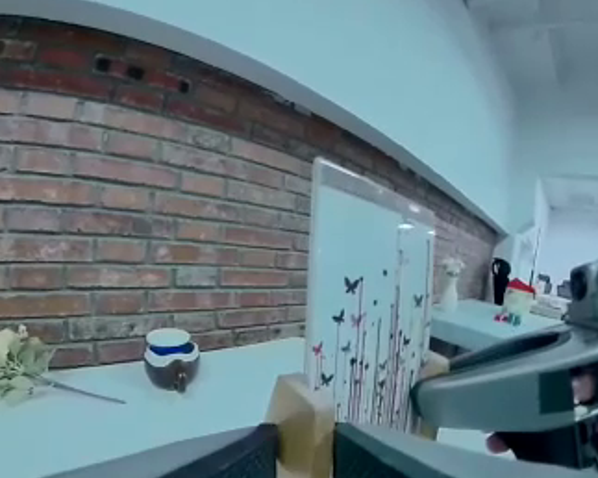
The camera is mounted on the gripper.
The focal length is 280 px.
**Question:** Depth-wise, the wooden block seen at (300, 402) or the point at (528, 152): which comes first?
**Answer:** the wooden block seen at (300, 402)

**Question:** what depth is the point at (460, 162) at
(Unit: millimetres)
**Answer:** 1409 millimetres

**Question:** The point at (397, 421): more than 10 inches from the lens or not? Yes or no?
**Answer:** no

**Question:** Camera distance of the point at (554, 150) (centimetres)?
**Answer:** 220.1 centimetres

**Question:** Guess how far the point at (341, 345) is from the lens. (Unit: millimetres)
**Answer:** 105 millimetres

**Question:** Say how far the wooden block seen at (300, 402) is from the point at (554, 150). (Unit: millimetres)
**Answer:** 3453 millimetres

